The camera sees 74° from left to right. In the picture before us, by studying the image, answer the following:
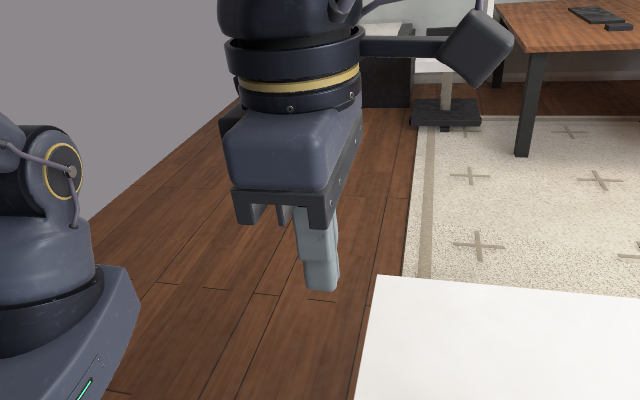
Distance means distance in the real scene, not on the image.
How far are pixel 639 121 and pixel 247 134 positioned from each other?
3.836 metres

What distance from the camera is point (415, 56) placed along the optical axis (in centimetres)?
19.1

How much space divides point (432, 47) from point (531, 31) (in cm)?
306.1

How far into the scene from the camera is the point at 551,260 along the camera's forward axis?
1.943 metres

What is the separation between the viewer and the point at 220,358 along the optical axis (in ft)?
5.428

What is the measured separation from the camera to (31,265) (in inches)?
18.94

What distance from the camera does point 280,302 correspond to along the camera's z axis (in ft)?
6.189

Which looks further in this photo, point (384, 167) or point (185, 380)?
point (384, 167)

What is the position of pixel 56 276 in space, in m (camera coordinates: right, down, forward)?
(-0.312, 0.090, 0.500)

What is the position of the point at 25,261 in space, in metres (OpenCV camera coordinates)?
(-0.333, 0.069, 0.477)

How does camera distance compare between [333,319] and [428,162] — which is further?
[428,162]

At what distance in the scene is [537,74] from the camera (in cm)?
253.2

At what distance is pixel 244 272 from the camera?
2084 mm

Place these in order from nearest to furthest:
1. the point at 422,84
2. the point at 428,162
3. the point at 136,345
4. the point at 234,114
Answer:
the point at 234,114
the point at 136,345
the point at 428,162
the point at 422,84

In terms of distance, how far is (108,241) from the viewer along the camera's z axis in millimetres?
2423

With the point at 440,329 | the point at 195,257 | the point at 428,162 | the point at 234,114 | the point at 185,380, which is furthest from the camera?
the point at 428,162

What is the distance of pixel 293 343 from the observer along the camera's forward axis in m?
1.686

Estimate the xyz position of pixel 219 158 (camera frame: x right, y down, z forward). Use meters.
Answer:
(-0.777, -0.321, 3.268)

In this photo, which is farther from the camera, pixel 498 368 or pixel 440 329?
pixel 440 329

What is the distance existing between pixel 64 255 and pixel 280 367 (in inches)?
48.71

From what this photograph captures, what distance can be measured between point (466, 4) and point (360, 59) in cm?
436.7

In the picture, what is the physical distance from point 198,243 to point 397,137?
5.801 feet

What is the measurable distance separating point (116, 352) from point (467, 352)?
0.542m
